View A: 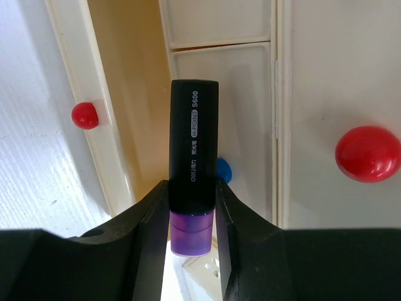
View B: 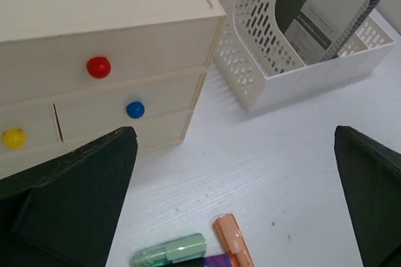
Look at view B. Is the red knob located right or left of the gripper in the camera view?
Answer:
Left
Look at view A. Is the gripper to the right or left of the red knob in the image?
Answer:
Left
